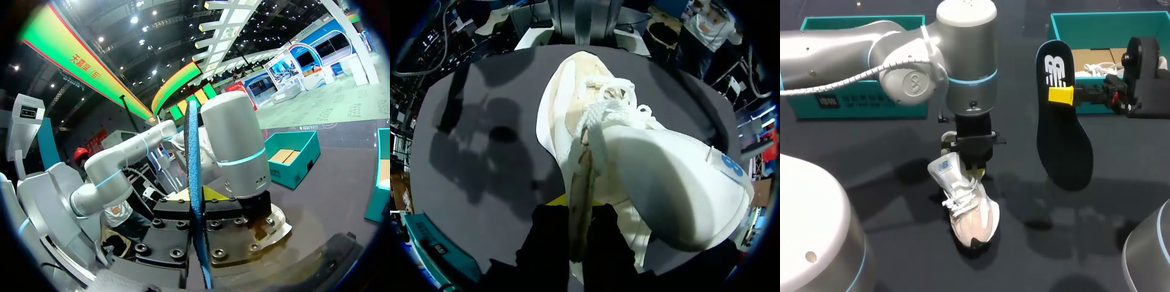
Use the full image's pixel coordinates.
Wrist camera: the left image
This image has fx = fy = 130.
Operator: Point <171, 53>: less than 3 meters from camera? True or false?
Robot: false
Operator: What's the depth to point <114, 52> (meters)? A rough figure will do. Tell me briefly.
Robot: 3.9 meters from the camera.
Operator: Does the gap between the lens and point <149, 57> exceed 10 meters? True or false?
Robot: false
